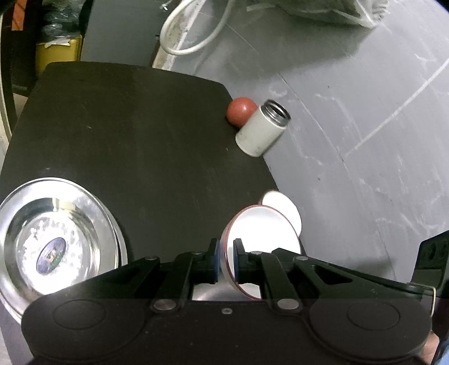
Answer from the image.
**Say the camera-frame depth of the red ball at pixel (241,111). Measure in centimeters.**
40.9 cm

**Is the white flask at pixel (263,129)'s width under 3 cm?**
No

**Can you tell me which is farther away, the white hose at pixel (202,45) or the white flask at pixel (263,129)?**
The white hose

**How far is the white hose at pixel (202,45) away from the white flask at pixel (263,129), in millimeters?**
419 mm

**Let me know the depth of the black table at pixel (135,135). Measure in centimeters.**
30.2 cm

